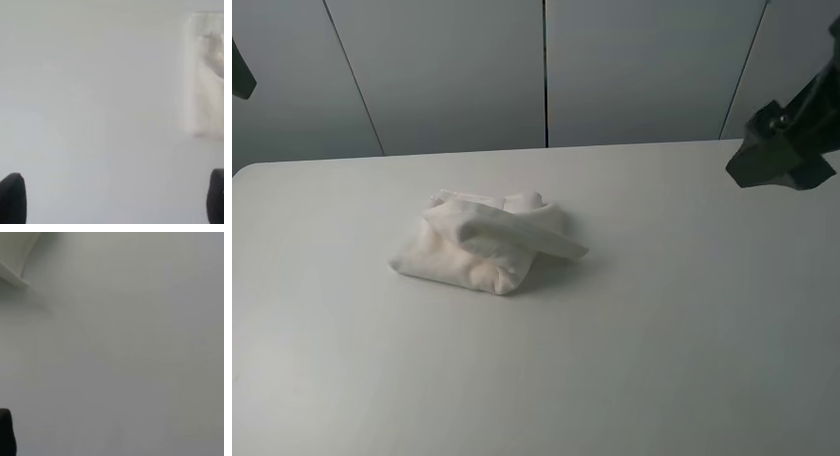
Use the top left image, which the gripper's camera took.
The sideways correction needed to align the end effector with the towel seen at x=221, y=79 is 15.3 cm right.
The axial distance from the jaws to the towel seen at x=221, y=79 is 26.9 cm.
